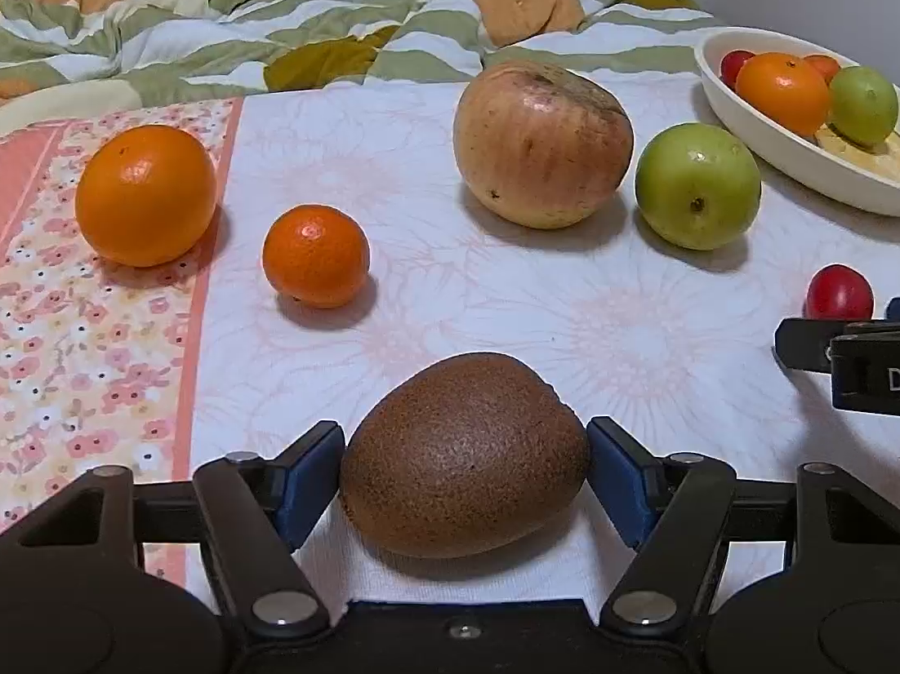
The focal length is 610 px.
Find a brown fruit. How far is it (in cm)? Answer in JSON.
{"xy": [472, 453], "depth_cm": 13.0}
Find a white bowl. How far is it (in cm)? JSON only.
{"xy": [799, 158], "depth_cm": 26.8}
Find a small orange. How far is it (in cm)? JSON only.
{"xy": [145, 195], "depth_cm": 19.7}
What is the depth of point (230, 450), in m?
0.171
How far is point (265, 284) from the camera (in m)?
0.219
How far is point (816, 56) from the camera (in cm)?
35.9
